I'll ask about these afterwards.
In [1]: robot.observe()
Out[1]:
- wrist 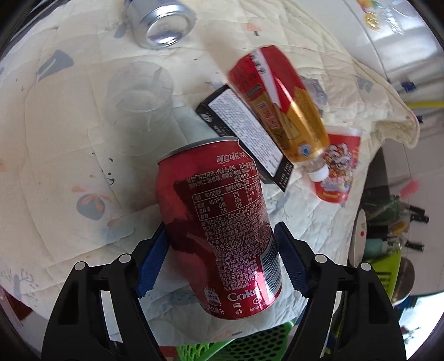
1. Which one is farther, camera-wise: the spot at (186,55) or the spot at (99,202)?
The spot at (186,55)
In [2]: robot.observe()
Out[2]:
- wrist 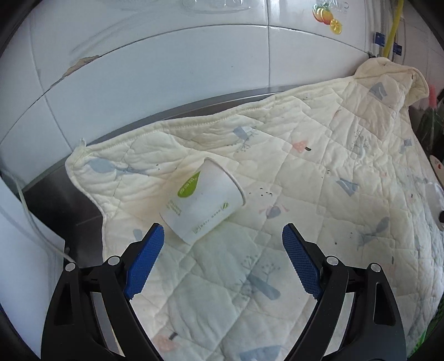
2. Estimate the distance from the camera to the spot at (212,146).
22.8 centimeters
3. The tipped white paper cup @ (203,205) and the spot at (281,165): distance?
15.3 centimeters
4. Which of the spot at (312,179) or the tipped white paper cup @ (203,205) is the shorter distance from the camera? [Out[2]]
The tipped white paper cup @ (203,205)
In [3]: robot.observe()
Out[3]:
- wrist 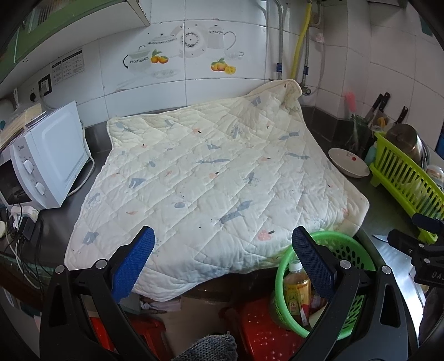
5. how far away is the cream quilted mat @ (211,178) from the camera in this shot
44.4 centimeters
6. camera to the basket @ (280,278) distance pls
27.4 centimeters
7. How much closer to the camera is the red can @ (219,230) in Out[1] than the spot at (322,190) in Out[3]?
32.4 centimeters
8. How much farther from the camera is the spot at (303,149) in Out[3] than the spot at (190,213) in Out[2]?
39.0 centimeters
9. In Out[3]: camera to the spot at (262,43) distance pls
51.4 centimeters
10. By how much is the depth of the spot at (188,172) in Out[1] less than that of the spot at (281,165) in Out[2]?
17.5 centimeters
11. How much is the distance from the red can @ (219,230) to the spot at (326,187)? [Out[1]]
20.8 centimeters
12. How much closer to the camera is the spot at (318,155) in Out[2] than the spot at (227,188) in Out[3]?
14.9 centimeters
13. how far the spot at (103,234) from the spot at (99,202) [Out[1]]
2.4 centimeters
